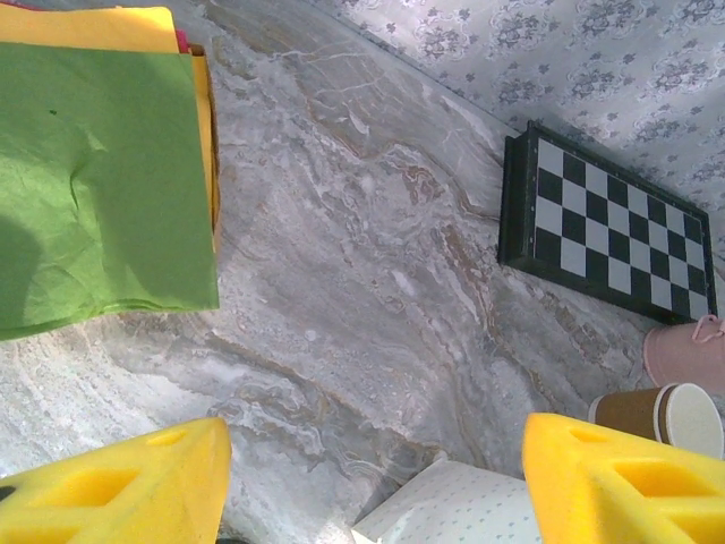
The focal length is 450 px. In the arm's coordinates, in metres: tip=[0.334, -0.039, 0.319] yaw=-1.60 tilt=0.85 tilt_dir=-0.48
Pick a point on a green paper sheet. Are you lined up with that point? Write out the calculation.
Green paper sheet: at (107, 226)
Going straight down, the gripper lands at: (209, 416)
Offset right in the image: about -0.082 m
Offset up in the image: about 0.116 m
Image right, in the arm's axes = (cos(yaw), sin(yaw)) = (cos(-1.60), sin(-1.60)) = (-0.029, -1.000)
Image up, in the arm's axes = (-sin(yaw), cos(yaw)) = (1.000, -0.029)
Move = offset right * image right + offset up * image up = -0.082 * (-0.029, -1.000) + 0.116 * (1.000, -0.029) = (0.118, 0.079) m
Goal = tip + move = (0.334, -0.039) + (0.118, 0.079) = (0.452, 0.040) m
Length of the move = sqrt(0.118^2 + 0.079^2) = 0.142 m
Lined up (within 0.02 m)? 0.142 >= 0.02, so no
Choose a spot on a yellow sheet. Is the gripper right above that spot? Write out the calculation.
Yellow sheet: at (114, 28)
Going straight down, the gripper lands at: (209, 416)
Offset right in the image: about -0.104 m
Offset up in the image: about 0.281 m
Image right, in the arm's axes = (cos(yaw), sin(yaw)) = (cos(-1.60), sin(-1.60)) = (-0.029, -1.000)
Image up, in the arm's axes = (-sin(yaw), cos(yaw)) = (1.000, -0.029)
Move = offset right * image right + offset up * image up = -0.104 * (-0.029, -1.000) + 0.281 * (1.000, -0.029) = (0.284, 0.096) m
Goal = tip + move = (0.334, -0.039) + (0.284, 0.096) = (0.618, 0.057) m
Length of the move = sqrt(0.284^2 + 0.096^2) = 0.300 m
Lined up (within 0.02 m)? 0.300 >= 0.02, so no
